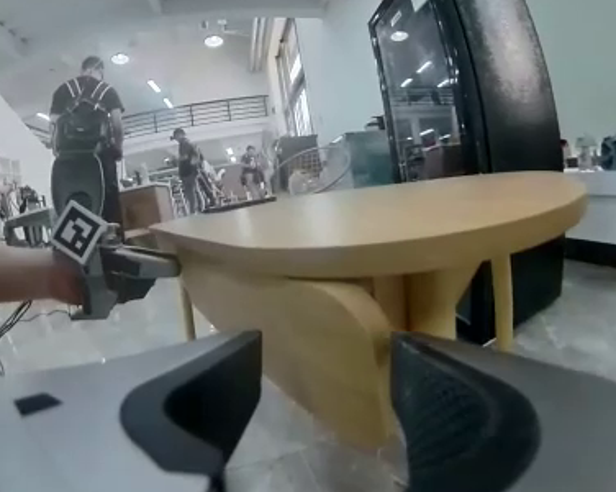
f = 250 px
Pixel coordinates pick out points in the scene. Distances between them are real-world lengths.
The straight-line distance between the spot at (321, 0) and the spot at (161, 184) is 2.9 m.
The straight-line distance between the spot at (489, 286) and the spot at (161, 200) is 2.5 m.
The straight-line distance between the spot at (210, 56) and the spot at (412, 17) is 7.7 m.
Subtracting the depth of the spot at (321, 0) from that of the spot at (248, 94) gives 4.2 m.
